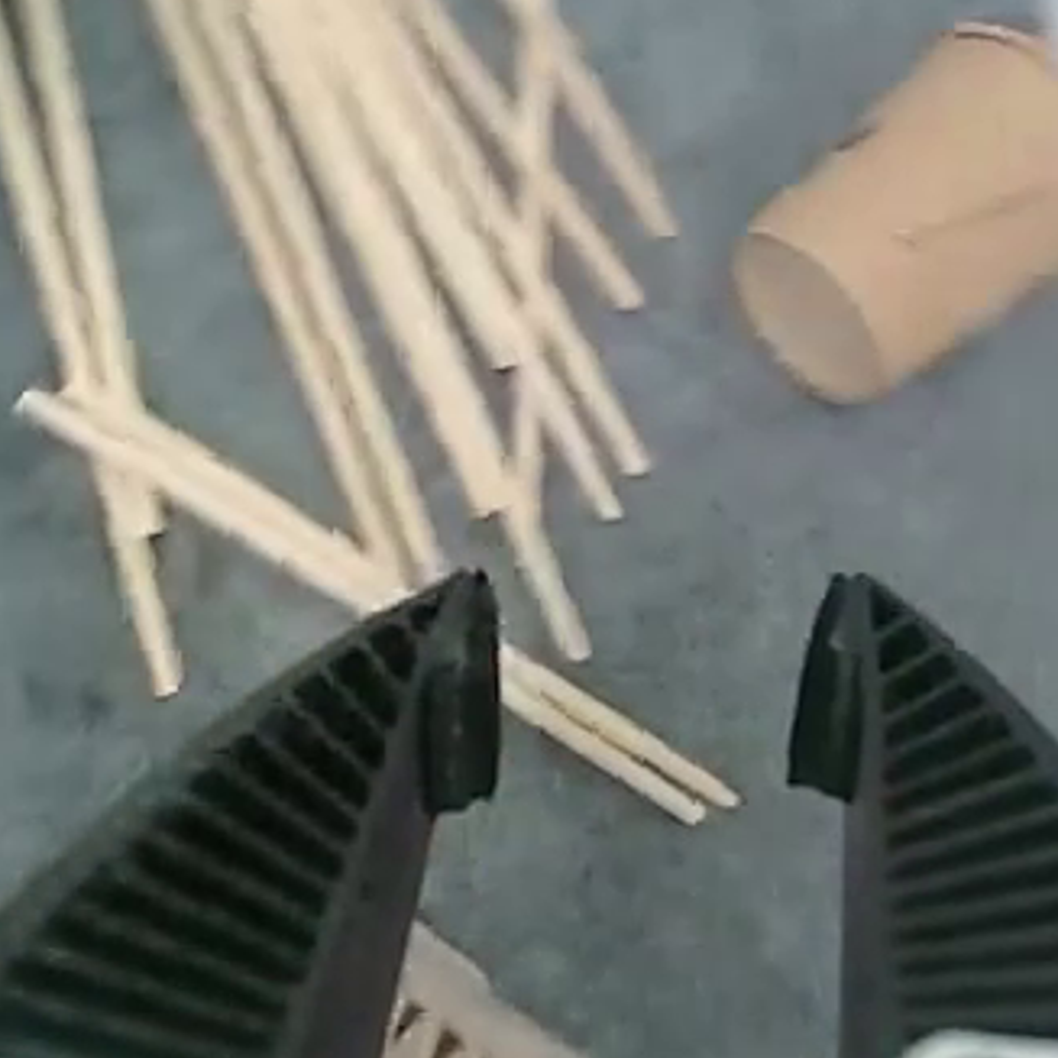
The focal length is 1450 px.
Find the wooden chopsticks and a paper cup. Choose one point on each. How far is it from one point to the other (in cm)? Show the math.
Wooden chopsticks: pixel (318, 98), depth ~ 32.6 cm
Paper cup: pixel (936, 215), depth ~ 35.5 cm
Offset in the image plane ~ 14.6 cm
Depth offset = 35.5 - 32.6 = 2.9 cm
Distance = sqrt(offset in the image plane**2 + depth offset**2) = sqrt(14.6**2 + 2.9**2) = 14.9 cm
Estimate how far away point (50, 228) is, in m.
0.297
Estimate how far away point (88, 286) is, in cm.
30.0
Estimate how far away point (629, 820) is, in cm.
36.2
